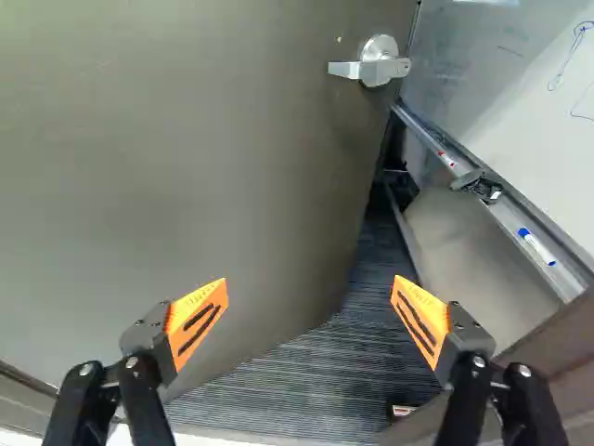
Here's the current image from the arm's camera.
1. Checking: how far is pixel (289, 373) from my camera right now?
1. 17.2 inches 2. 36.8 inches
2
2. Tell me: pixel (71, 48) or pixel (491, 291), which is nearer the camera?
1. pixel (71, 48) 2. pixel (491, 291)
1
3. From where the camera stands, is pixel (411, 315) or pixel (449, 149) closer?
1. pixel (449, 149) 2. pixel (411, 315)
2
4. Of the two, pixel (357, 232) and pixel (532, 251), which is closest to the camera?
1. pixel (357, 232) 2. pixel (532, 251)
2
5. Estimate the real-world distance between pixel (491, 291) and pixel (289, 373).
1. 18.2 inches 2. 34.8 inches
2
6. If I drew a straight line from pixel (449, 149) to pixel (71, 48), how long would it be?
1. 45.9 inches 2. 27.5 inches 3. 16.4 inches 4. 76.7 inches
1
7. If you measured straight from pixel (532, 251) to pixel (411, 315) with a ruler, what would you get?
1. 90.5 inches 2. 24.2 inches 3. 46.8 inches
2
